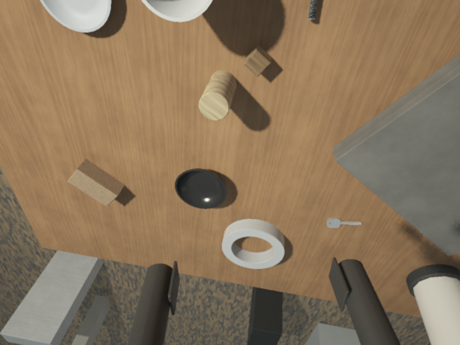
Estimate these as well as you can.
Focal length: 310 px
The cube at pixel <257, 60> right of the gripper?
Yes.
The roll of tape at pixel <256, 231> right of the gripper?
Yes.
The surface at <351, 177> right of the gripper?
Yes.
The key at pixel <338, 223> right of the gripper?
Yes.
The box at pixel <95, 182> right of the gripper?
No.
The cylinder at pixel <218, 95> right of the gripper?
No.
